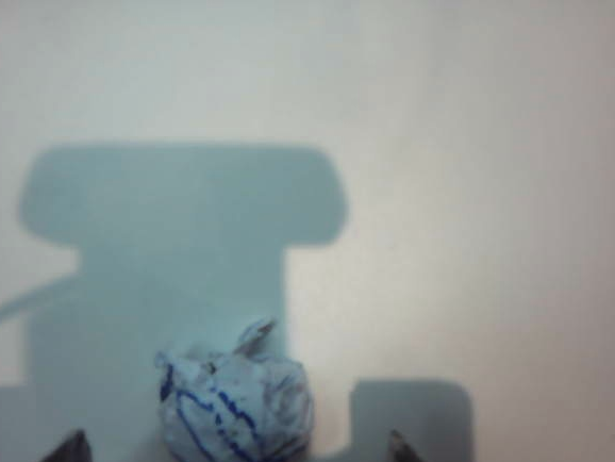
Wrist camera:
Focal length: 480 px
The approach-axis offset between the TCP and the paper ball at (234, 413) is 0.9 centimeters.
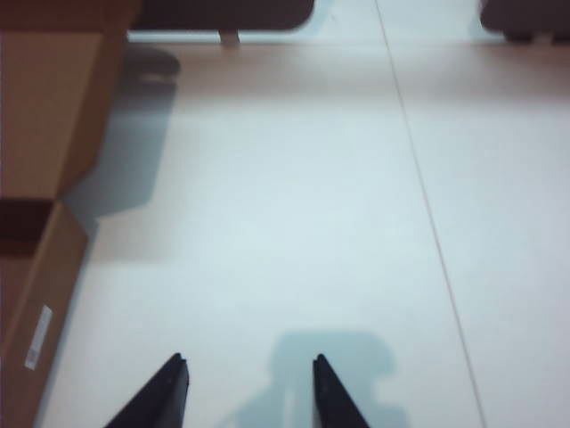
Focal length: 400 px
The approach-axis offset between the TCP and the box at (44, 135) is 25.5 centimeters.
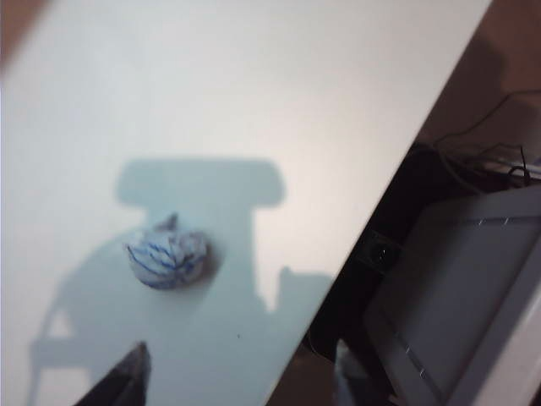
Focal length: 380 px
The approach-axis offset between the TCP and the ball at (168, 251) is 8.7 centimeters.
